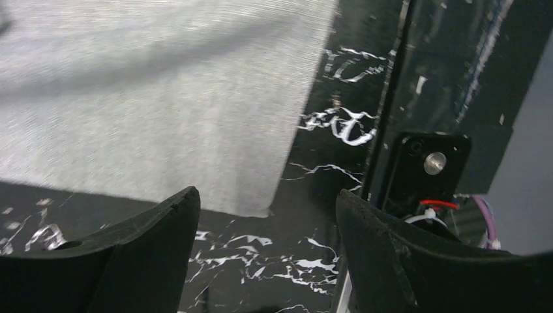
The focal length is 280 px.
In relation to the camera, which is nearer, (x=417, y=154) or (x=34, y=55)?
(x=34, y=55)

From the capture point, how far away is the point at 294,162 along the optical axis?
0.214 meters

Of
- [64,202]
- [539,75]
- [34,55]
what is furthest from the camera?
[539,75]

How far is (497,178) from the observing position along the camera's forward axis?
26.2 centimetres

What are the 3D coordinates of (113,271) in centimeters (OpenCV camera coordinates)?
(-3.9, 2.8, 6.9)

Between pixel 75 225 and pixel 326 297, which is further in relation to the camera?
pixel 326 297

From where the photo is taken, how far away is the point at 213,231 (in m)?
0.223

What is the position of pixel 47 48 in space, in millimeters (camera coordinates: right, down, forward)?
(-126, -62, 157)

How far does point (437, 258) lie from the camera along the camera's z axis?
0.060 metres

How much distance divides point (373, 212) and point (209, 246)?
0.159 m

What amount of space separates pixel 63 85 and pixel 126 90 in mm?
34

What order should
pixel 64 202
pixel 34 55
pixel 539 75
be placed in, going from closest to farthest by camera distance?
pixel 34 55
pixel 64 202
pixel 539 75

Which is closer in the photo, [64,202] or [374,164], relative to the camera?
[64,202]

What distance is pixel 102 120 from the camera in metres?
0.177

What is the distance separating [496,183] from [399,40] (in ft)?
0.582

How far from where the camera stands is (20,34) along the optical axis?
15.2cm

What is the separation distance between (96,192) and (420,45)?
25.1cm

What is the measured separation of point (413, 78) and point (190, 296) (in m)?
0.254

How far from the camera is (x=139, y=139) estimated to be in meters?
0.185

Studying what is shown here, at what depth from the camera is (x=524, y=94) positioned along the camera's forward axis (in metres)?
0.231

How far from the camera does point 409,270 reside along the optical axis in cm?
7.2

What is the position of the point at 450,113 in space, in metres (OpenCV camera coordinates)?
(0.145, -0.037, 0.227)

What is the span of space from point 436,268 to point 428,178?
0.215 meters
